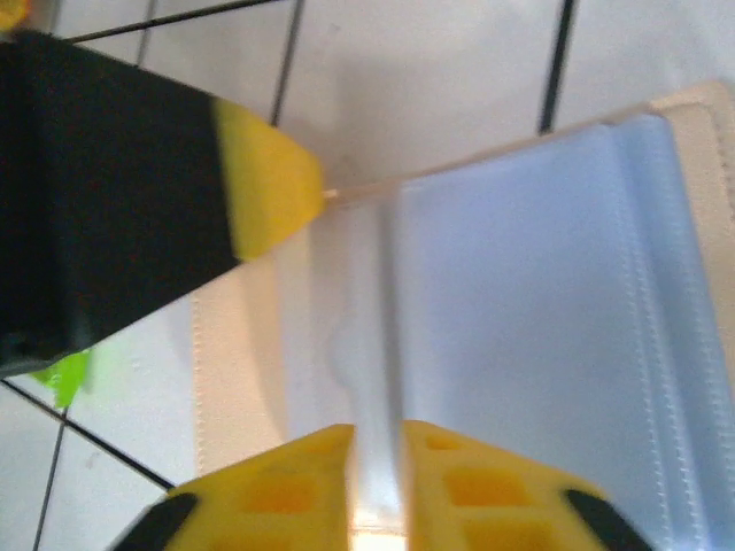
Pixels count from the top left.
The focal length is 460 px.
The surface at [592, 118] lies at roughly 11.6 cm from the camera.
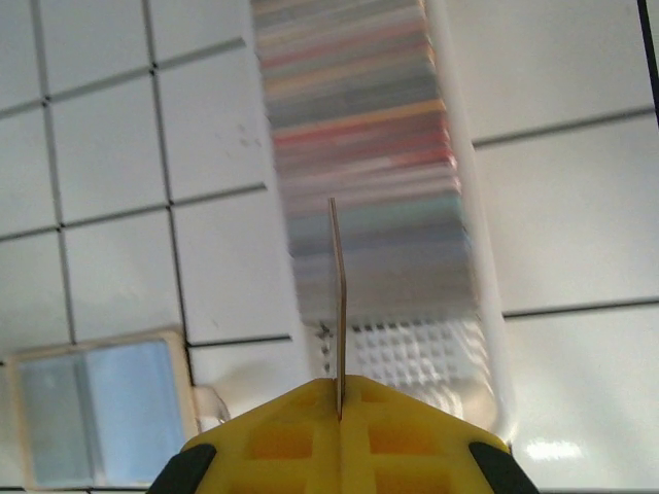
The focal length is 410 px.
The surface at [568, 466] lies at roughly 22.1 cm from the camera.
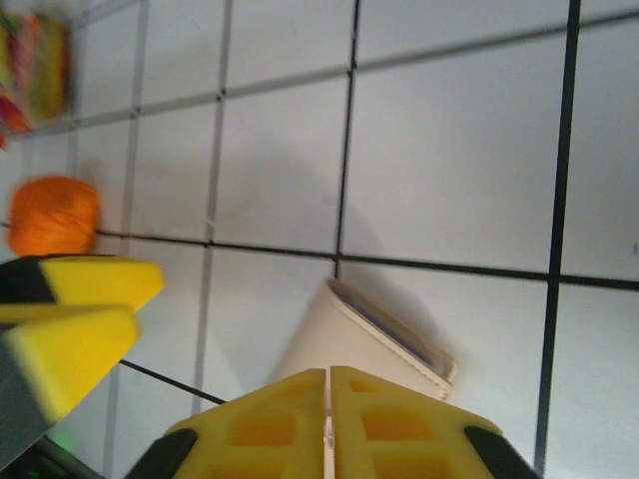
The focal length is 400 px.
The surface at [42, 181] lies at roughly 30.9 cm from the camera.
